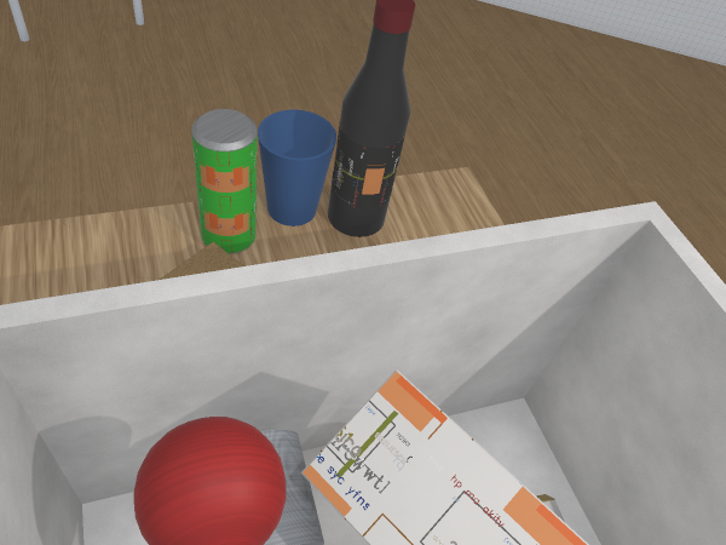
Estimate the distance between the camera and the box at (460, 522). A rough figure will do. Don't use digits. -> Twenty-eight centimetres.
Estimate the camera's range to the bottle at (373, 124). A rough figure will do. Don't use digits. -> Fifty-two centimetres.
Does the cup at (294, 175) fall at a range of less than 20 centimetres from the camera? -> No.
